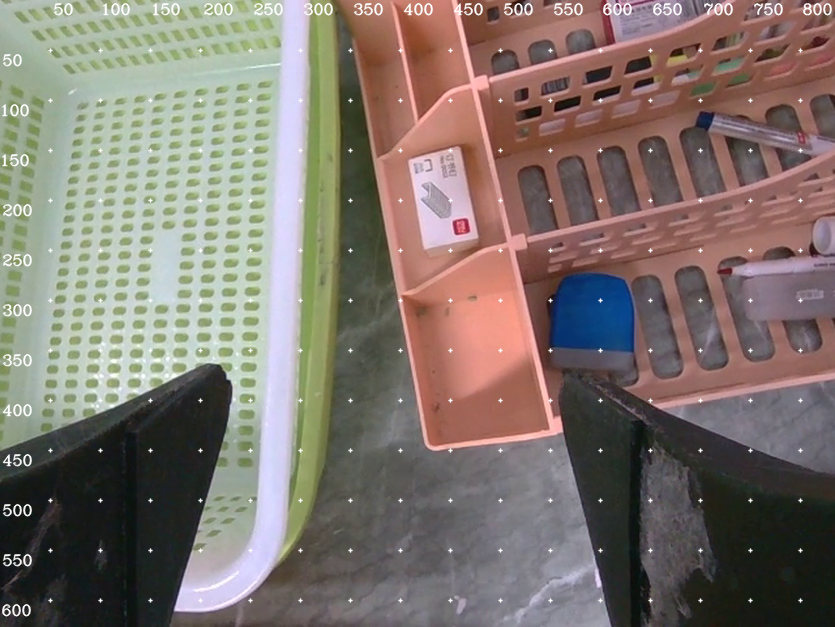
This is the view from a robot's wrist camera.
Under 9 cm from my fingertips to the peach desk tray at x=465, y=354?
no
